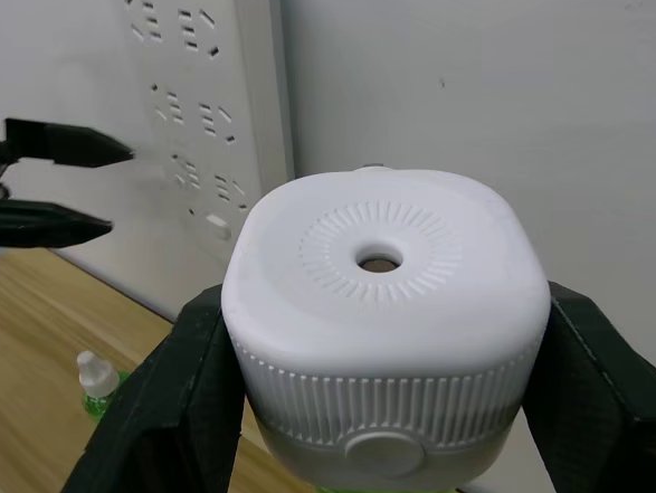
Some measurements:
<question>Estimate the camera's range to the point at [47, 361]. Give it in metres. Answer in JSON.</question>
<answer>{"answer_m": 0.474}</answer>
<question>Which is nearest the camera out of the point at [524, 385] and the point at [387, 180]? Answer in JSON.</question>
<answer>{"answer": "point at [524, 385]"}</answer>
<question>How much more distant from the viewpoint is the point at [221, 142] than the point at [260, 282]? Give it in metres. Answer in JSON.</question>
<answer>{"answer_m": 0.141}</answer>
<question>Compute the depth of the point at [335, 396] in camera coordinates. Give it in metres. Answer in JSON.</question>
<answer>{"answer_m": 0.066}</answer>
